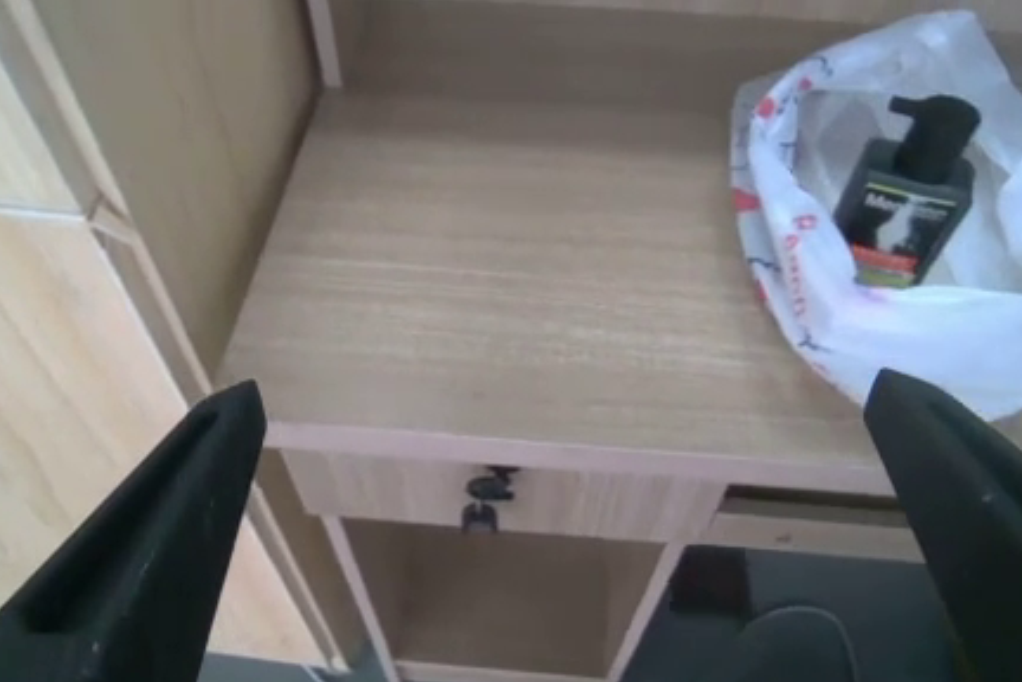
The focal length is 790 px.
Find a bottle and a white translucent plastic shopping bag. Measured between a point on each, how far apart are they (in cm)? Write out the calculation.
Bottle: pixel (907, 195), depth ≈ 43.6 cm
White translucent plastic shopping bag: pixel (971, 327), depth ≈ 40.0 cm
Gap across the image ≈ 8.0 cm
Depth gap = 43.6 - 40.0 = 3.6 cm
Straight-line distance = √(gap across the image² + depth gap²) = √(8.0² + 3.6²) = 8.8 cm
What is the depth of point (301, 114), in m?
0.604
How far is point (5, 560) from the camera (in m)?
0.808
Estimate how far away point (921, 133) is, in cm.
41.8
